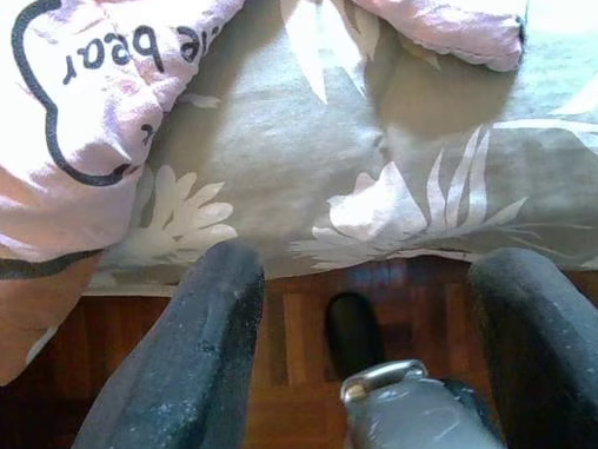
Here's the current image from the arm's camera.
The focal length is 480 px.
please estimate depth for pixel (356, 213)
231 millimeters or so.
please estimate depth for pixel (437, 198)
229 millimeters or so.
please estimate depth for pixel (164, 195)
224 millimeters or so.
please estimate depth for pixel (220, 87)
208 millimeters or so.
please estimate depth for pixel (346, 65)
204 millimeters or so.
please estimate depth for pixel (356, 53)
202 millimeters or so.
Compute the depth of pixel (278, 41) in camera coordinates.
About 203 millimeters.
